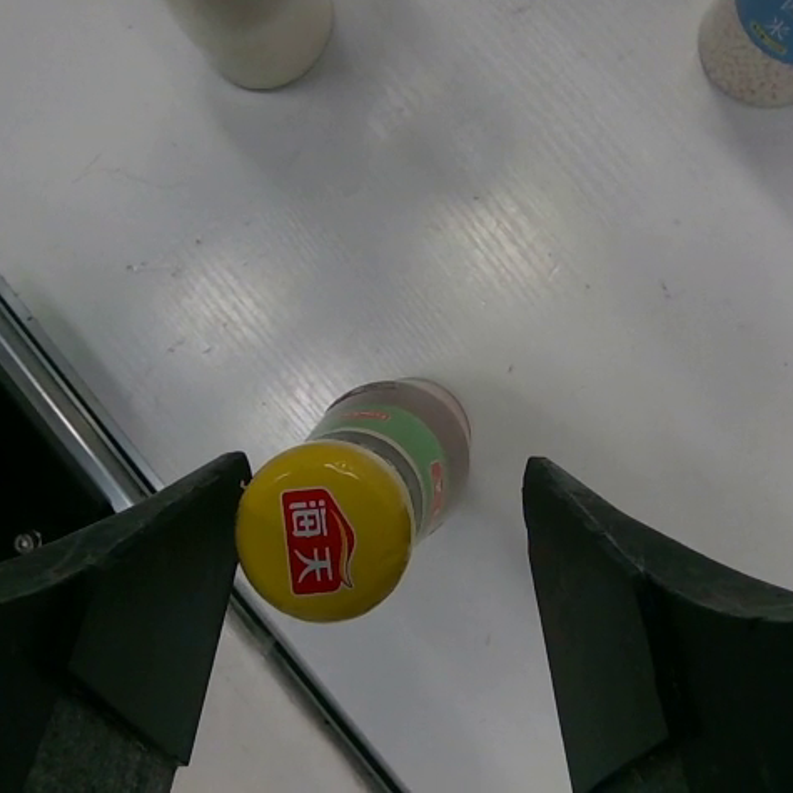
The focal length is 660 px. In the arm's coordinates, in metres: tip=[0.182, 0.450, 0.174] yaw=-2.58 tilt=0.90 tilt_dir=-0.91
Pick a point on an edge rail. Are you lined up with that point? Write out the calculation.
Edge rail: at (44, 368)
Spot straight below the gripper: (383, 470)
Error right in the image ≈ -0.194 m
Error up in the image ≈ 0.032 m
Image right, in the arm's axes = (cos(yaw), sin(yaw)) = (cos(-2.58), sin(-2.58)) = (-0.846, -0.533)
Image up, in the arm's axes = (-sin(yaw), cos(yaw)) = (0.533, -0.846)
Move = error right × image right + error up × image up = -0.194 × (-0.846, -0.533) + 0.032 × (0.533, -0.846) = (0.181, 0.076) m
New position = tip + move = (0.182, 0.450) + (0.181, 0.076) = (0.363, 0.526) m
Distance to move = √(0.181² + 0.076²) = 0.196 m
Lined up (within 0.02 m)? 0.196 ≥ 0.02, so no
